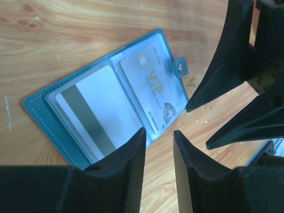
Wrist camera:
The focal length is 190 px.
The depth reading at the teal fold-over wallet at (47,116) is 142 mm.
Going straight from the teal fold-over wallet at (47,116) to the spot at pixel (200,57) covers 222 mm.
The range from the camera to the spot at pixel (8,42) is 133 mm.
